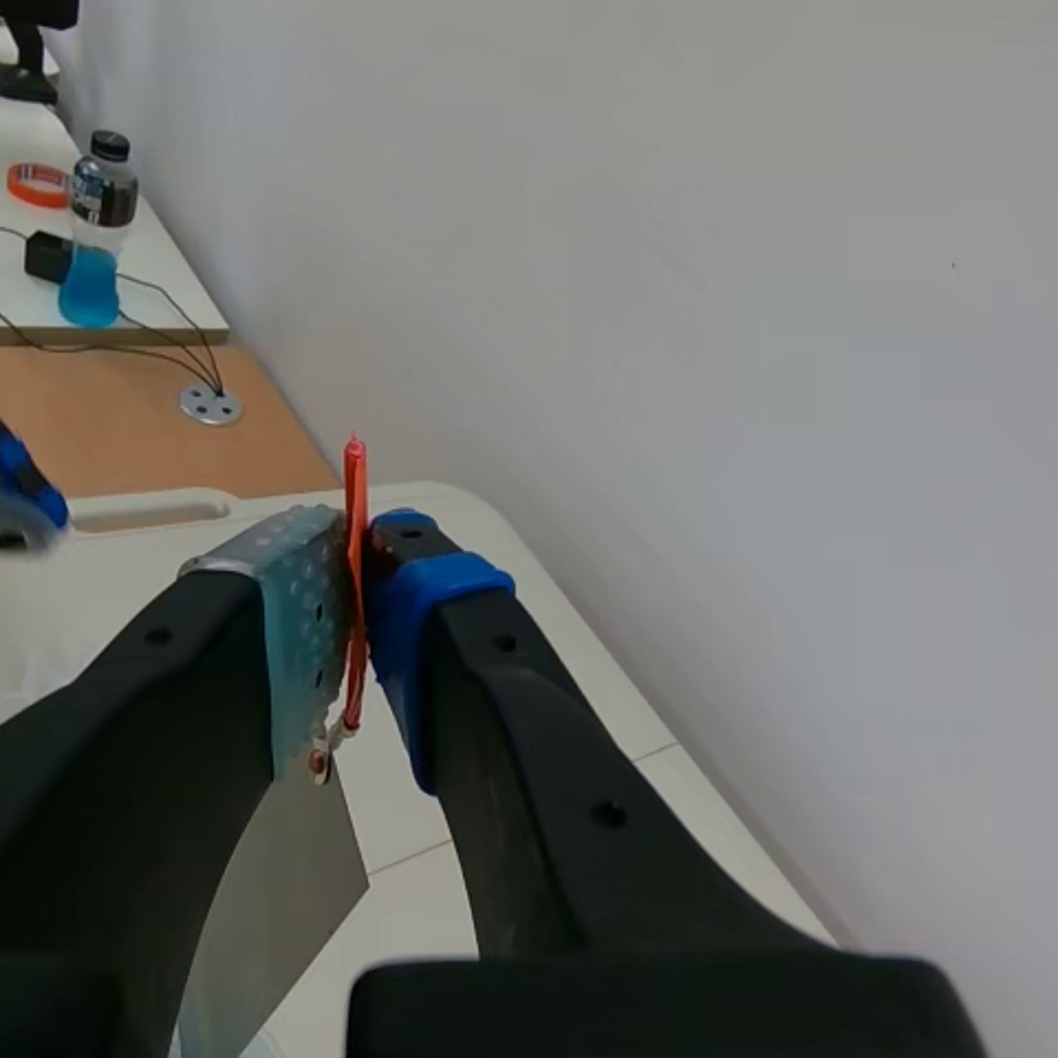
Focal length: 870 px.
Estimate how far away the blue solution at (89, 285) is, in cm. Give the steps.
Real size: about 9.3 cm
Opposite edges: (89, 247), (89, 327)
Size in pixels = 327 - 247 = 80 px
Distance = focal length * real size / size in pixels = 870 * 9.3 / 80 = 101.1 cm
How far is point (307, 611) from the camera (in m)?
0.116
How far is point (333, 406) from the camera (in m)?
1.017
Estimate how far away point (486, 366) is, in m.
0.811
